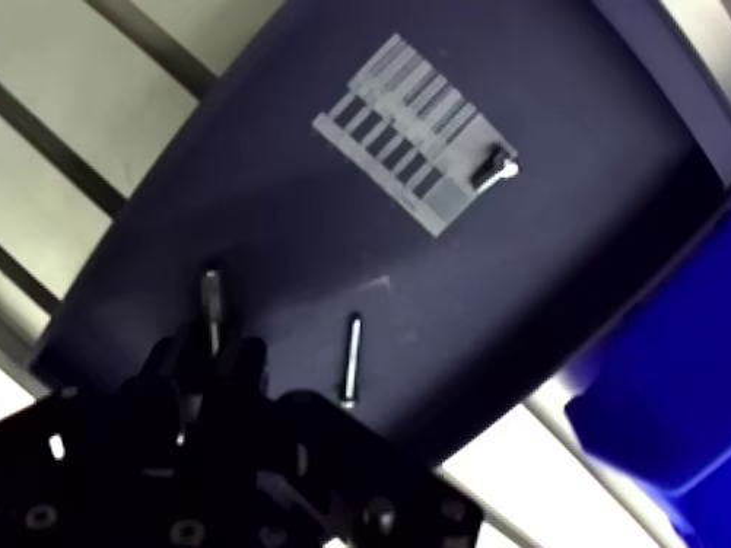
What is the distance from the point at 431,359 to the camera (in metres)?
0.186

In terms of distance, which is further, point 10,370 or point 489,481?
point 489,481

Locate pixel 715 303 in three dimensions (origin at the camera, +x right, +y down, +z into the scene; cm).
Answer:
(11.5, 0.9, 15.6)

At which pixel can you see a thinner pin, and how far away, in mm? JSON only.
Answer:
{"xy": [350, 356], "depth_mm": 181}

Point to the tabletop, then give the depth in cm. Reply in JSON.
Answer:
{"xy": [48, 67], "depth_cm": 15.0}

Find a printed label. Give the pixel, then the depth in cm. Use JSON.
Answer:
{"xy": [413, 123], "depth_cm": 15.6}

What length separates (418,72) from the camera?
0.491ft

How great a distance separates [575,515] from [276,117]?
214mm

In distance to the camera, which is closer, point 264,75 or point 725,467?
point 264,75

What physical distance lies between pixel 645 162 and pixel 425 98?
0.075m

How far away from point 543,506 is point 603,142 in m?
0.159

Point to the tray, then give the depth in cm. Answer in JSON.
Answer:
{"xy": [311, 241], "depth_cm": 16.8}

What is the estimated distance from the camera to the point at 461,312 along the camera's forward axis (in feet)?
0.591

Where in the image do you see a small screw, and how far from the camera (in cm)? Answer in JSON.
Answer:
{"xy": [507, 168], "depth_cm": 15.4}

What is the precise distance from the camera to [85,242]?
17.4cm

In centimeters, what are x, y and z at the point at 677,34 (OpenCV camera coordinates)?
(8.5, -6.4, 12.3)

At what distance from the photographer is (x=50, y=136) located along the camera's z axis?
162 millimetres

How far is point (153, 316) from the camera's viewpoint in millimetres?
177

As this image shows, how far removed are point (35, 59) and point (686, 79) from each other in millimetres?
195

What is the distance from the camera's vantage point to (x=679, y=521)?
190 mm

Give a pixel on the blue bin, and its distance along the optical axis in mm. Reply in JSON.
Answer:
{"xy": [705, 395], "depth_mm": 139}

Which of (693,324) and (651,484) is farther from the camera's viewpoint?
(693,324)

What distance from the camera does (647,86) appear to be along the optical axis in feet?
0.499
